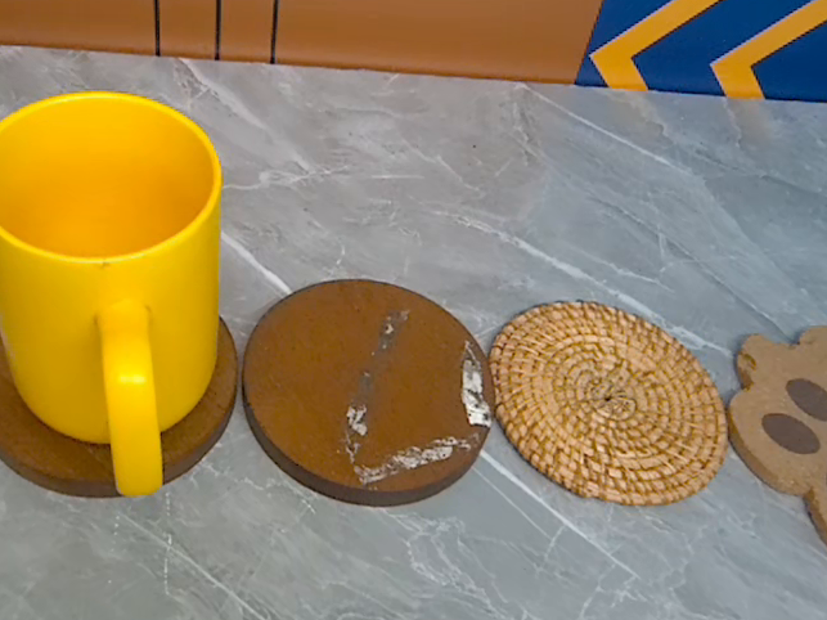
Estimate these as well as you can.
[request] Which sits further from the lens, the glossy dark brown disc coaster located at column 367, row 378 or the yellow mug?
[reply] the glossy dark brown disc coaster
[request] Measure the width of the glossy dark brown disc coaster located at column 367, row 378 from the image. Roughly is fine.
[reply] about 10 cm
[request] Kindly provide the distance between the yellow mug located at column 93, row 174 and the glossy dark brown disc coaster located at column 367, row 378. Roughly is fine.
[reply] about 14 cm
